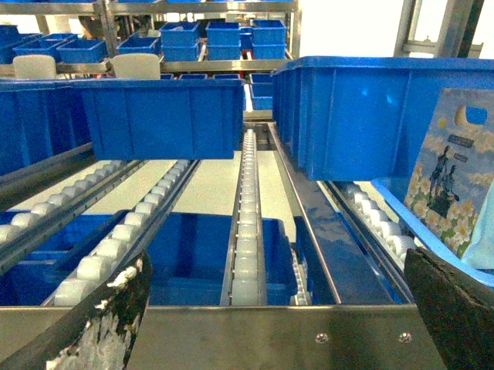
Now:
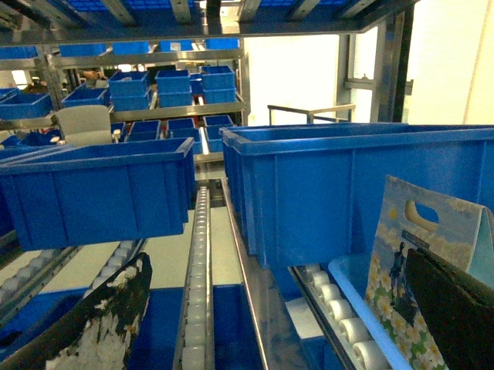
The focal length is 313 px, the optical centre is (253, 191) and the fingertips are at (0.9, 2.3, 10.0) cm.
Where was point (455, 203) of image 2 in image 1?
out of view
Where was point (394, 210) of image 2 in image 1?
[444, 120]
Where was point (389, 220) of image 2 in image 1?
[437, 129]
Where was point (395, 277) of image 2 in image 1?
[435, 179]
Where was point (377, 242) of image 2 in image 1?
[422, 153]
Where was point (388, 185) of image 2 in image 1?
[441, 97]
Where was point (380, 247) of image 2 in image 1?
[424, 157]
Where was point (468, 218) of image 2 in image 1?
out of view
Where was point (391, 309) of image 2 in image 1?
[427, 209]
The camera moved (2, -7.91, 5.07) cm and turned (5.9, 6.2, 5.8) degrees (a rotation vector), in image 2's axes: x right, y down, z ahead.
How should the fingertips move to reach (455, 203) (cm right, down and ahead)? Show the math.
Same point in image 1: out of view, so can't triangulate
Depth ≈ 22.6 cm
Right of the camera = (x - centre x) * depth / focal length = (455 - 253) * 22.6 / 313 = 14.6 cm
Down from the camera = (y - centre y) * depth / focal length = (203 - 191) * 22.6 / 313 = 0.9 cm
From the fingertips = (right, down, depth) - fingertips = (14.6, 0.9, 22.6) - (0.9, 2.3, 10.0) = (13.7, -1.4, 12.6) cm
Between the fingers? no
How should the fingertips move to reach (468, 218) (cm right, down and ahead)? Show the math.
Same point in image 1: out of view, so can't triangulate
Depth ≈ 21.5 cm
Right of the camera = (x - centre x) * depth / focal length = (468 - 253) * 21.5 / 313 = 14.8 cm
Down from the camera = (y - centre y) * depth / focal length = (218 - 191) * 21.5 / 313 = 1.9 cm
From the fingertips = (right, down, depth) - fingertips = (14.8, 1.9, 21.5) - (0.9, 2.3, 10.0) = (13.9, -0.4, 11.5) cm
Between the fingers? no
